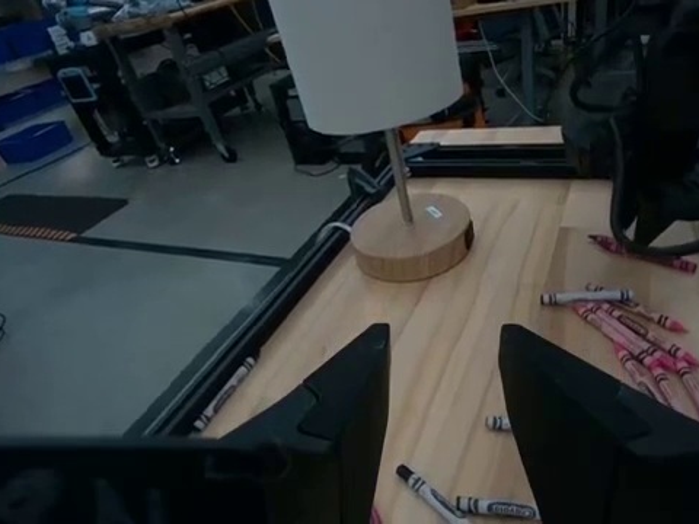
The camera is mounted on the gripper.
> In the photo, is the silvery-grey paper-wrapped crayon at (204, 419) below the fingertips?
yes
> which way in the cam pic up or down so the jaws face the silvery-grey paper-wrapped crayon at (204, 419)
down
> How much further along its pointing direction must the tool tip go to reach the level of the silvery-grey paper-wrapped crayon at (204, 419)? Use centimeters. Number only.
22.7
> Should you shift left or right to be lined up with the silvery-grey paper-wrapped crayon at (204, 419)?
left
